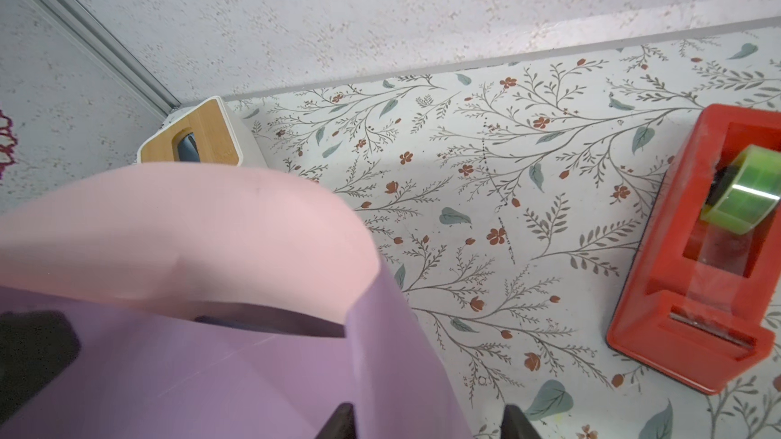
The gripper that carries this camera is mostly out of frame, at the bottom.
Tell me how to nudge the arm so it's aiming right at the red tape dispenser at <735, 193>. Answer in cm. Right: 16.1 centimeters, then up: 4.2 centimeters.
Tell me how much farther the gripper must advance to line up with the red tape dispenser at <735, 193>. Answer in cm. 9.5 centimeters.
